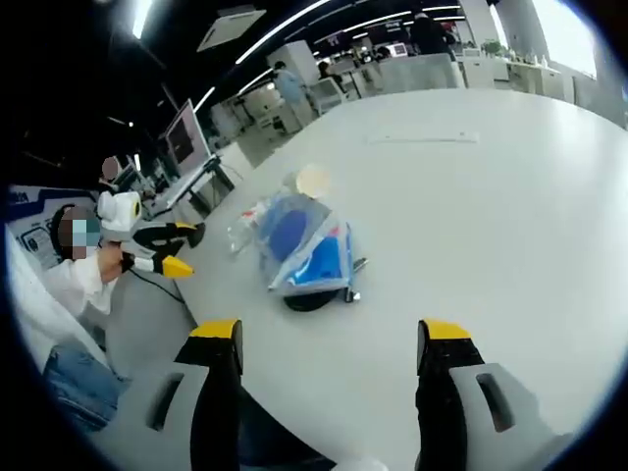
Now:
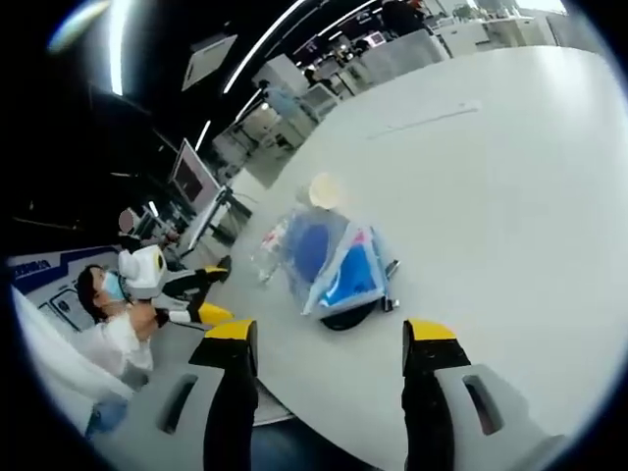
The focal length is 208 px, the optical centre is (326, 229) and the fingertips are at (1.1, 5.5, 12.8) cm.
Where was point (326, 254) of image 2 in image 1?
[301, 239]
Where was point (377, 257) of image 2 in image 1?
[348, 251]
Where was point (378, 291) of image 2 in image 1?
[343, 281]
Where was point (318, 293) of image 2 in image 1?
[288, 271]
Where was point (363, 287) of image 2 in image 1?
[330, 274]
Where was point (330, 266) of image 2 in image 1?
[304, 248]
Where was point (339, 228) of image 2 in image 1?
[319, 216]
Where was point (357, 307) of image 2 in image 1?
[320, 292]
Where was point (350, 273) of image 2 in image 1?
[320, 260]
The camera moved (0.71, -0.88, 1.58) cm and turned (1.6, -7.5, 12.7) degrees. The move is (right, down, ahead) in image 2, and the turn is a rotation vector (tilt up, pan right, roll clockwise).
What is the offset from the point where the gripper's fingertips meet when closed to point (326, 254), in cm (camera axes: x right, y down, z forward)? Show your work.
Same point in image 1: (301, 239)
Lens distortion: small
Corrected for the turn = (301, 239) rotated by (-1.6, 7.5, -12.7) degrees = (332, 247)
Disparity in y = 247 - 254 = -7 px, too small to triangulate
Depth ≈ 22.7 cm
Right of the camera = (x - centre x) × depth / focal length = (326 - 326) × 22.7 / 208 = 0.0 cm
Down from the camera = (y - centre y) × depth / focal length = (254 - 229) × 22.7 / 208 = 2.7 cm
Offset = (right, down, depth) - fingertips = (0.0, 2.7, 22.7) - (1.1, 5.5, 12.8) = (-1.1, -2.8, 9.9) cm
If I closed now, would that point be between the fingertips? no
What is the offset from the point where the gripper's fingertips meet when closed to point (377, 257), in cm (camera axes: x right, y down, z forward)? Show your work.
Same point in image 1: (348, 251)
Lens distortion: small
Corrected for the turn = (348, 251) rotated by (-1.6, 7.5, -12.7) degrees = (381, 249)
Disparity in y = 249 - 257 = -8 px, too small to triangulate
Depth ≈ 23.0 cm
Right of the camera ≈ 5.8 cm
Down from the camera ≈ 3.2 cm
Offset = (right, down, depth) - fingertips = (5.8, 3.2, 23.0) - (1.1, 5.5, 12.8) = (4.7, -2.3, 10.2) cm
If I closed now, would that point be between the fingertips? no
